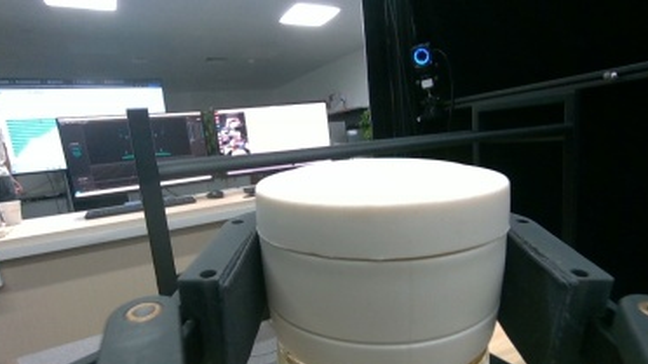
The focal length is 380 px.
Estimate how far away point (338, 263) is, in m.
0.067
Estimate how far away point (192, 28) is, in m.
4.081
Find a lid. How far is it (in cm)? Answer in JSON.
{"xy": [382, 262], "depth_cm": 6.5}
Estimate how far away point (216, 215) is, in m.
1.395
